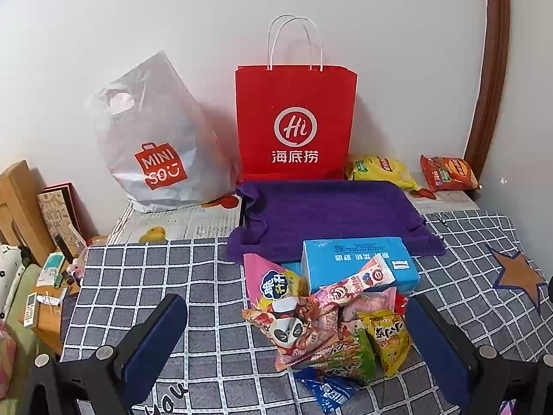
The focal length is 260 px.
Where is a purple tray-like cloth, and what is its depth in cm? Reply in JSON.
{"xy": [329, 215], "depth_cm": 51.7}
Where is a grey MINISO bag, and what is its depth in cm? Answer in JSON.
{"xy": [157, 156], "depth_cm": 43.8}
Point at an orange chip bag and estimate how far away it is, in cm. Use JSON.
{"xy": [448, 173], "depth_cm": 63.7}
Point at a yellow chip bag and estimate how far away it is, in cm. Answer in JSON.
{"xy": [380, 171], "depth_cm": 60.5}
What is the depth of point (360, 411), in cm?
23.2
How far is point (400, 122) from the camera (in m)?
0.63
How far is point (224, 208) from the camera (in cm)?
53.4
